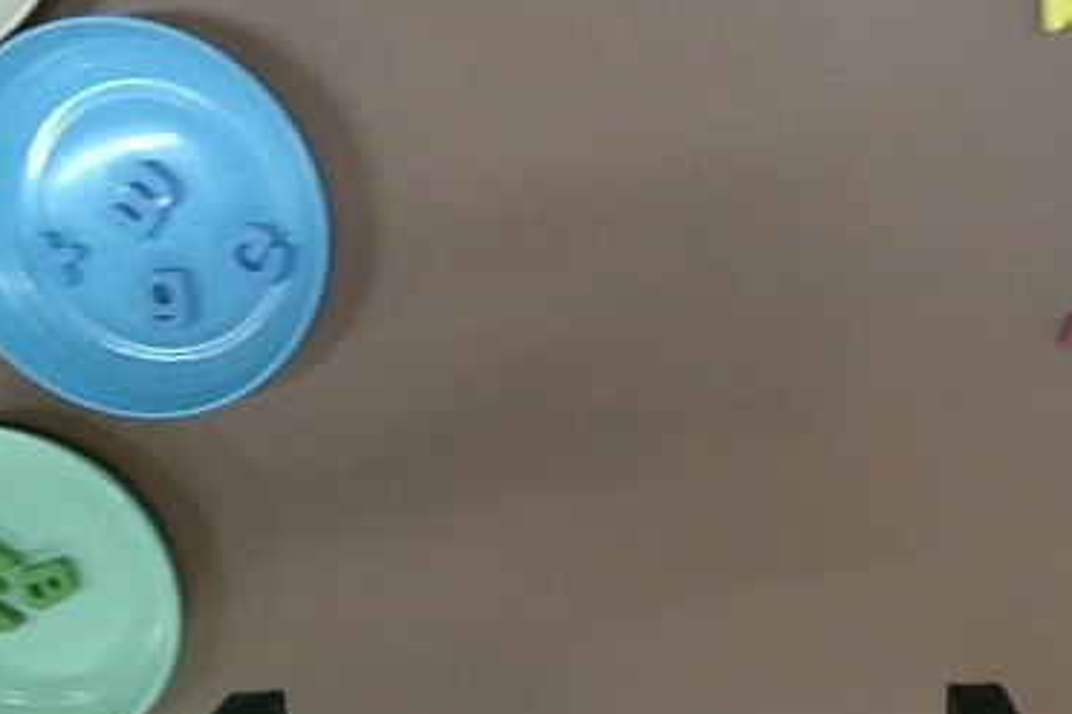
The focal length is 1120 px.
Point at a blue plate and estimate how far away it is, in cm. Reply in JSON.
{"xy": [122, 186], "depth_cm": 55.3}
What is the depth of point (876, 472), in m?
0.577
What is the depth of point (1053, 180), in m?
0.533
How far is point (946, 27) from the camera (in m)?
0.518
